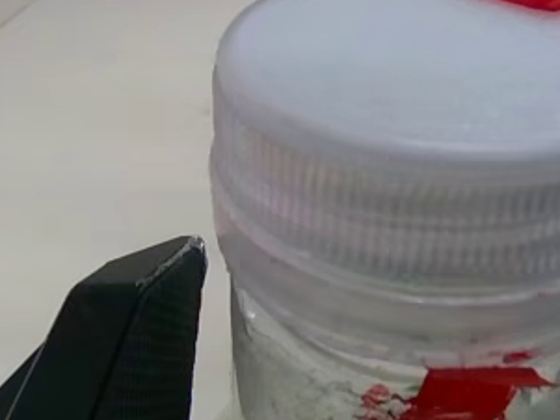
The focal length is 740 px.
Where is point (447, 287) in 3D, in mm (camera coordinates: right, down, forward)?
(13, 6, 56)

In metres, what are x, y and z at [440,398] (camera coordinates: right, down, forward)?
(0.014, 0.017, 0.064)

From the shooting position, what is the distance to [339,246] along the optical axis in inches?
2.18

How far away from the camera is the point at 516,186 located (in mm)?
51

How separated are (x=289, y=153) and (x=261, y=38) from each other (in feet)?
0.043

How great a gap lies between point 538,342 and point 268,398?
2.6 cm

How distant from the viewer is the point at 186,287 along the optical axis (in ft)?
0.290

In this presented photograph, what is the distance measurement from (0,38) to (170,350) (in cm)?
51.7

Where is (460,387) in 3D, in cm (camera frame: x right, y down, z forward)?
(1.6, 1.5, 6.3)

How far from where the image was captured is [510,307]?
0.188 feet

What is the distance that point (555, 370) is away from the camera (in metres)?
0.065

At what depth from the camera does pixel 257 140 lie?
5.6cm

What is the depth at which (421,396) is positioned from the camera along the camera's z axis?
6.4 cm

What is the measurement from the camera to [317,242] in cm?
5.6

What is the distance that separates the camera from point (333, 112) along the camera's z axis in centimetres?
5.3

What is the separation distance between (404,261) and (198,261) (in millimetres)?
43
